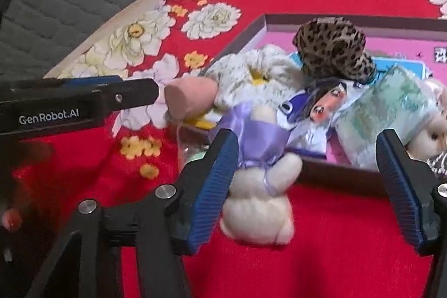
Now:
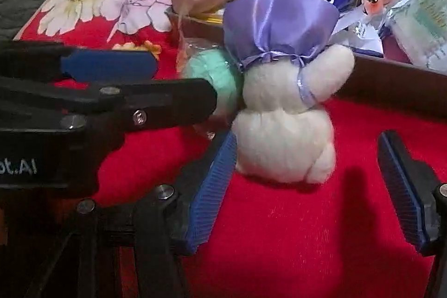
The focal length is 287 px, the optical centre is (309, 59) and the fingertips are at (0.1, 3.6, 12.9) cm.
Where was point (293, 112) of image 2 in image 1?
[262, 200]
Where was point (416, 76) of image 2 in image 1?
[347, 171]
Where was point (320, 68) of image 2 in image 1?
[278, 172]
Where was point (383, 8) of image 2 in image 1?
[329, 113]
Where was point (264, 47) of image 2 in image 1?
[239, 159]
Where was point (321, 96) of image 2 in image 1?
[280, 189]
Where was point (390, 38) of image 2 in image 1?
[334, 137]
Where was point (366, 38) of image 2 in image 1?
[313, 143]
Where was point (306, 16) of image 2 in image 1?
[266, 139]
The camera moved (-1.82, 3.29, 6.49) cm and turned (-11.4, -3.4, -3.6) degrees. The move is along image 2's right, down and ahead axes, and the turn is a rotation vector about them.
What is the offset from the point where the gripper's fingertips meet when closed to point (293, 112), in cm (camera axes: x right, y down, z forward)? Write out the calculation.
In image 1: (262, 200)
Lens distortion: too large to triangulate
Depth ≈ 12.8 cm
Right of the camera = (x - centre x) × depth / focal length = (293 - 309) × 12.8 / 287 = -0.7 cm
Down from the camera = (y - centre y) × depth / focal length = (112 - 59) × 12.8 / 287 = 2.4 cm
Offset = (right, down, depth) - fingertips = (-0.7, 2.4, 12.8) - (0.1, 3.6, 12.9) = (-0.8, -1.2, -0.1) cm
If I closed now, would that point be between the fingertips? maybe
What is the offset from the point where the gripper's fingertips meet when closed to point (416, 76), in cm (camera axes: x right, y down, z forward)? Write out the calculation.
In image 1: (347, 171)
Lens distortion: small
Without the rotation = (347, 171) rotated by (11.4, 3.4, 3.6) degrees = (357, 112)
Disparity in x = 357 - 416 = -59 px
Pixels from centre = 357 - 309 = 48 px
Depth = (focal length × move right - pixels from centre × move ahead) / disparity = (287 × (-1.82) - 48 × 6.49) / (-59) = (-522.34 - 311.52) / (-59) = -833.86 / (-59) = 14.1 cm
Right of the camera ≈ 5.5 cm
Down from the camera ≈ 0.8 cm
Offset = (right, down, depth) - fingertips = (5.5, 0.8, 14.1) - (0.1, 3.6, 12.9) = (5.4, -2.8, 1.2) cm
If I closed now, would that point be between the fingertips? no
